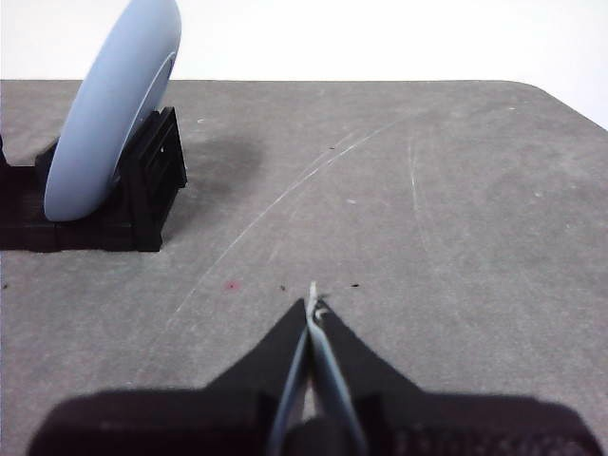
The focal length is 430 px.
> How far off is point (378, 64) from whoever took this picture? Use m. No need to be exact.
0.72 m.
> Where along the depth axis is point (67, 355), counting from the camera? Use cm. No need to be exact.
26 cm.
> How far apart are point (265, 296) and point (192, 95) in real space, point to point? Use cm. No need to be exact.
47 cm.
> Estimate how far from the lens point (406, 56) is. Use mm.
709 mm.
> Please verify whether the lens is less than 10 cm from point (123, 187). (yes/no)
No.
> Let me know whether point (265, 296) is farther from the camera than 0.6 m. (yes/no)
No.
